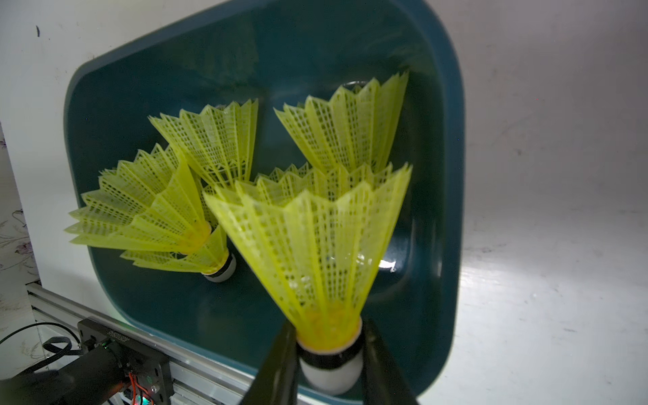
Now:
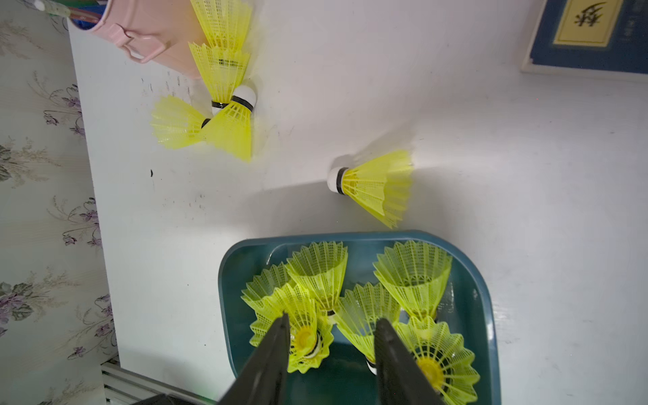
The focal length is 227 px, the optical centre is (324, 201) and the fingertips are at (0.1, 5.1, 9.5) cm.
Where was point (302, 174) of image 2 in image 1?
out of view
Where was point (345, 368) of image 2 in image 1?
[255, 287]
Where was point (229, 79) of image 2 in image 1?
out of view
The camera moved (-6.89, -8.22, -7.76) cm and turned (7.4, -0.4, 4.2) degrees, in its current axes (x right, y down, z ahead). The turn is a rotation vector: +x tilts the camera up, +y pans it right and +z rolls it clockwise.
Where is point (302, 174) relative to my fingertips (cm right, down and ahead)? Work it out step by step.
Match in image 1: out of view, so can't triangulate
Depth by eye ≈ 26.0 cm
Right of the camera ≈ -2.4 cm
Down from the camera ≈ -2.9 cm
From the fingertips = (right, down, depth) − fingertips = (-2.4, -2.9, 26.0) − (0.1, 5.1, 9.5) = (-2.5, -8.0, 16.5) cm
Is that point where the fingertips would close? no
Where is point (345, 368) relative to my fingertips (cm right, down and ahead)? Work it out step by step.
Match in image 1: (255, 287)
Lens distortion: small
Corrected for the turn = (255, 287) rotated by (-7.4, 0.4, -4.2) degrees = (260, 327)
Shift in x = 260 − 345 = -85 px
Pixels from centre = 260 − 324 = -64 px
Depth = (focal length × move right − pixels from centre × move ahead) ÷ shift = (227 × (-6.89) − (-64) × (-7.76)) ÷ (-85) = (-1564.03 − 496.64) ÷ (-85) = -2060.67 ÷ (-85) = 24.2 cm
Right of the camera ≈ 2.3 cm
Down from the camera ≈ 16.6 cm
From the fingertips = (right, down, depth) − fingertips = (2.3, 16.6, 24.2) − (0.1, 5.1, 9.5) = (2.2, 11.5, 14.7) cm
Is that point where the fingertips would close? no
